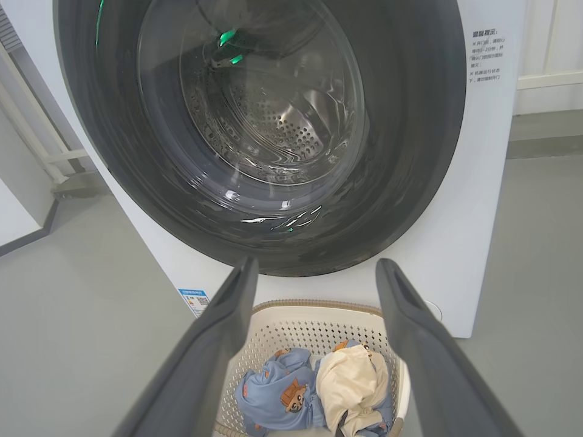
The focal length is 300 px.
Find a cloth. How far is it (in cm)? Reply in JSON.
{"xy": [352, 372], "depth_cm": 45.2}
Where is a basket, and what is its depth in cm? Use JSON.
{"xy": [309, 325], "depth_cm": 57.3}
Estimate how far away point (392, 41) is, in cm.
27.0
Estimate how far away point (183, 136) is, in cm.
45.2
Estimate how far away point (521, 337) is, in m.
0.557
